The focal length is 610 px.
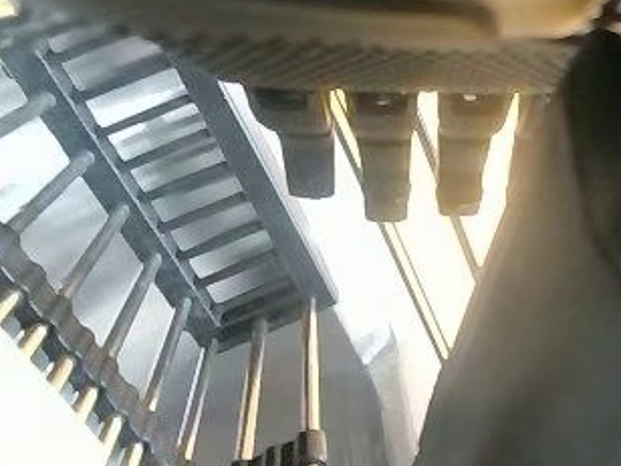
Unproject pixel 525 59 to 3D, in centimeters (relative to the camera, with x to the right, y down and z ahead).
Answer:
(2.5, -2.1, 7.0)

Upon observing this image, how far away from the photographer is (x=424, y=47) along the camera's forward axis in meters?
0.070

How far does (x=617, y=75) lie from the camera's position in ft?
0.168

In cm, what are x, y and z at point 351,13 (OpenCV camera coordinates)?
(0.4, -2.2, 6.3)

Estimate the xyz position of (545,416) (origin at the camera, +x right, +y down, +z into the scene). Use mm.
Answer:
(23, 18, 56)

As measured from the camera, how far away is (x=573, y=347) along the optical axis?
5.3 centimetres

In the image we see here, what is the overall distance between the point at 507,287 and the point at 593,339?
0.036 feet

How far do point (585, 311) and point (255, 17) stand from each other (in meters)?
0.045

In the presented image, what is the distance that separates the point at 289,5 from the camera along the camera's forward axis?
0.063 metres

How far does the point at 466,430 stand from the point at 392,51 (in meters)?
0.044

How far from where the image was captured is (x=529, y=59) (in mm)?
69

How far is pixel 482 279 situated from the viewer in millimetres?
65

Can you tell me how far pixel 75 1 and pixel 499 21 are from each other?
0.042 m

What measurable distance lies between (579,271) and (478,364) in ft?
0.057

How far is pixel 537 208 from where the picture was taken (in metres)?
0.056

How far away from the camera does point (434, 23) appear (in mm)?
62

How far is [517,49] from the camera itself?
0.067m
